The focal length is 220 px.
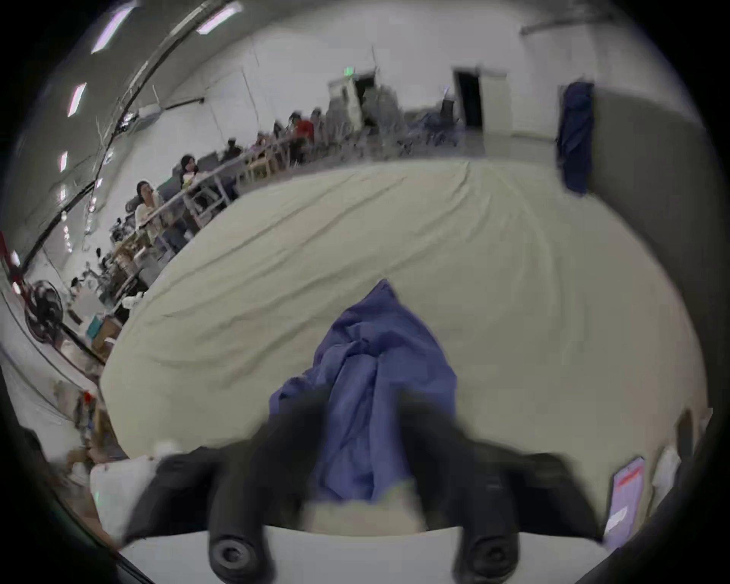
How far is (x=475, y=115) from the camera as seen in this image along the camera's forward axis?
455.5cm

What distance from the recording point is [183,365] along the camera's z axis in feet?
1.109

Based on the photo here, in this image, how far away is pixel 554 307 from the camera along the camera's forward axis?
267mm

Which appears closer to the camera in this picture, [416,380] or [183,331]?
[416,380]

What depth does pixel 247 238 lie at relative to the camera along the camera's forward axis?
660mm

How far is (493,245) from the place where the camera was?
0.399 meters

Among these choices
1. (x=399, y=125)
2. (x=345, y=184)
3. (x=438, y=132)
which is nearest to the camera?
(x=345, y=184)

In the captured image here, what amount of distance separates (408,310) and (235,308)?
0.368m

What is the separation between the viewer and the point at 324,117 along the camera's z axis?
3686 millimetres

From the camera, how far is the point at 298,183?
3.462ft

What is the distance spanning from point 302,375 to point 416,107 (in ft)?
23.247

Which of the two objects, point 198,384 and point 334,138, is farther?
point 334,138

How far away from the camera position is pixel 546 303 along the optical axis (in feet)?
0.907

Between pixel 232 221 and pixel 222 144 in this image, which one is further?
pixel 222 144

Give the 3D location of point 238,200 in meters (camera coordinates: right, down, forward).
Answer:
(-0.871, -0.634, 1.233)

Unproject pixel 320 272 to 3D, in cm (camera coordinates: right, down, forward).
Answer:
(-9.4, -4.3, 44.5)

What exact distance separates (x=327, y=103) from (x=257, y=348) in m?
7.374

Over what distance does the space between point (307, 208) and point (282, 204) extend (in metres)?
0.200

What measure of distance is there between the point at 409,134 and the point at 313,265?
2735mm

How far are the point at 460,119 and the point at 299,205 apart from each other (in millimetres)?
7125

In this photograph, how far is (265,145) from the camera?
13.698 ft

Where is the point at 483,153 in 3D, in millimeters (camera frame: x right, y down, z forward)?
(2082, -2443, 2922)

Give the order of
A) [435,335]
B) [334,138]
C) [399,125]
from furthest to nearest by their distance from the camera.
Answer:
[334,138]
[399,125]
[435,335]
